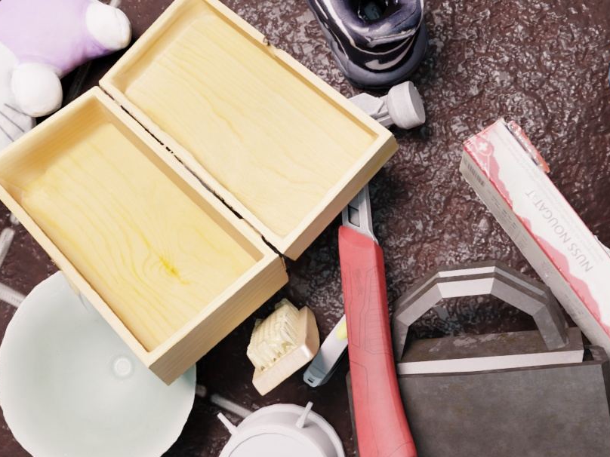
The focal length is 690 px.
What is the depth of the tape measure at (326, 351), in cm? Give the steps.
Edge pixels: (346, 321), (307, 384)
True size ≈ 6.1 cm
Apparent size = sqrt((346 - 307)^2 + (384 - 321)^2) = 74 px
Distance = focal length * true size / apparent size = 690 * 6.1 / 74 = 56.9 cm
